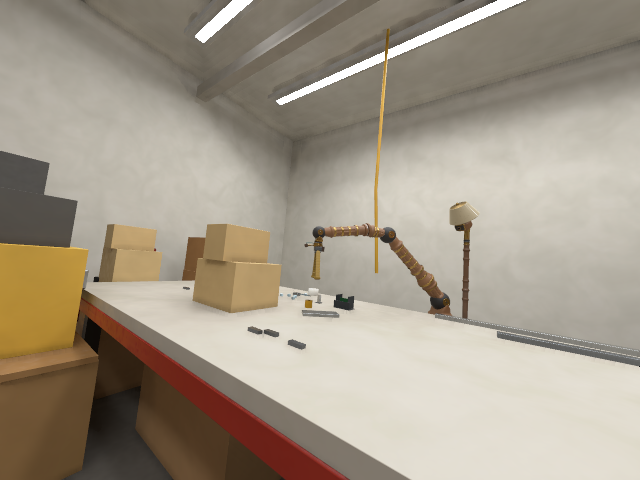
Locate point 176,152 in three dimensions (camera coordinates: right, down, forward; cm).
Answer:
(-222.6, -135.7, 375.9)

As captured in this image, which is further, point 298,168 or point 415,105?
point 298,168

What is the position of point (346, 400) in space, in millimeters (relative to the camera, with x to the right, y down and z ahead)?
(64, 389, 587)

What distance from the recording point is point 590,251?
9.189ft

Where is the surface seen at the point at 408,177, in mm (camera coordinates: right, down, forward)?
(1512, -1068, 4140)

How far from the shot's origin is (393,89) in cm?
387.8

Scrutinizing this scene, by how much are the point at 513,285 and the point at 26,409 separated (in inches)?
172.44

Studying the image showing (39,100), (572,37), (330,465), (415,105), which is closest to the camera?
(330,465)

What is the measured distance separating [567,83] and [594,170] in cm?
120.2

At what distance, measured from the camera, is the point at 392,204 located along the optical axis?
13.936 feet

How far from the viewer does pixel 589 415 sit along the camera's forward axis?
0.613 m

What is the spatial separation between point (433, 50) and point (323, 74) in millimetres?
1469

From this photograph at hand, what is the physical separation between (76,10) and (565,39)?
574.5 centimetres

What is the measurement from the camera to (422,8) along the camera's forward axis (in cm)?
263.7

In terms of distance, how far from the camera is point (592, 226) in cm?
281.5

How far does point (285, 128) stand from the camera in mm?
5328

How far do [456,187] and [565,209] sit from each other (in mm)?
1251

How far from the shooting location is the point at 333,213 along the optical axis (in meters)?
4.952

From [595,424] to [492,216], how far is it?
133.85 inches

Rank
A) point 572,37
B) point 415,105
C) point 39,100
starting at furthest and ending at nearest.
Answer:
point 415,105 > point 572,37 > point 39,100

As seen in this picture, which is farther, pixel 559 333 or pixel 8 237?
pixel 559 333

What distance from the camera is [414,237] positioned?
156.07 inches

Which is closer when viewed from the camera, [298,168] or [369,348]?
[369,348]
